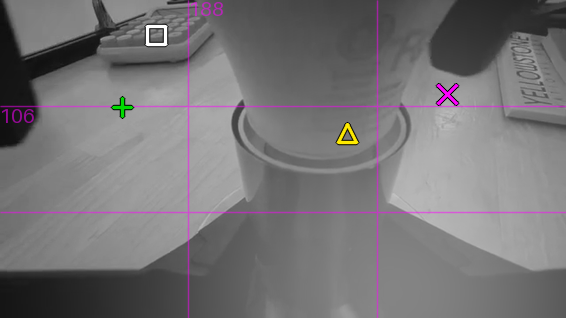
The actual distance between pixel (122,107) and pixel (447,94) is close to 254 millimetres.
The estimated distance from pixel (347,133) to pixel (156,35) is 299 millimetres.
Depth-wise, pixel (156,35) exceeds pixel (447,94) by 82 millimetres.
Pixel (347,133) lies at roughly 57 millimetres from the camera.
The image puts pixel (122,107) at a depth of 235 millimetres.
